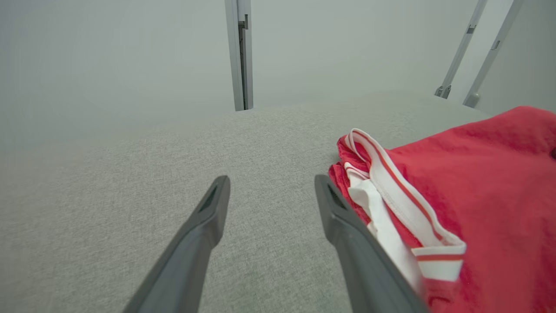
<question>The point at column 70, row 52 vs the point at column 378, row 207: is the first one farther from the camera?</question>
<answer>Yes</answer>
<question>For the point at column 247, row 240 and the point at column 165, row 204, which is farther from the camera?</question>
<answer>point at column 165, row 204</answer>
<question>If I'm looking through this camera, how far away is the point at column 92, row 120, in m? Number only.</question>
<answer>0.500</answer>
<question>What depth does the camera see the point at column 164, row 34 at, in m? Number only.</question>
<answer>0.474</answer>
